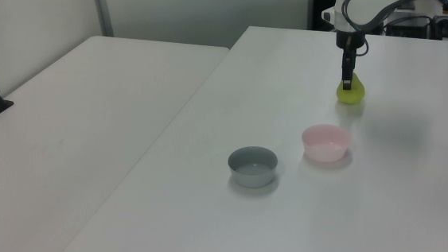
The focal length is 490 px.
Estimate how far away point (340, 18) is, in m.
1.230
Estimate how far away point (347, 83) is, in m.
1.322
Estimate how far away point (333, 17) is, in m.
1.264
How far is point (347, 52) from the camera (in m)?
1.283
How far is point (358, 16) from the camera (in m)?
1.094
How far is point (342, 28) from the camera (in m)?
1.242
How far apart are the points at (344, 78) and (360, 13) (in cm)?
23.9
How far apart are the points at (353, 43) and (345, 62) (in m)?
0.053
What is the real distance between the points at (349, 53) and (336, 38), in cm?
5.2
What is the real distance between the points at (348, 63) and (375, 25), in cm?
18.1
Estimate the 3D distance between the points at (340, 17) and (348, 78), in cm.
16.3
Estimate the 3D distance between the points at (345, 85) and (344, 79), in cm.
3.6
